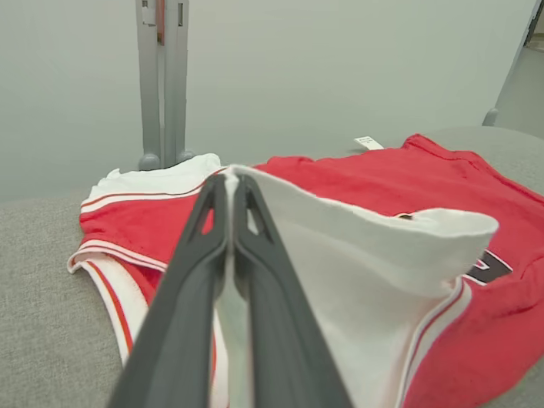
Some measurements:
In this image, is the grey post located at (175, 56) over 400 mm away from the camera?
Answer:
yes
In this image, is the surface at (33, 69) over 200 mm away from the camera?
Answer:
yes
In this image, is the surface at (264, 229) over 50 mm away from the camera?
Answer:
yes
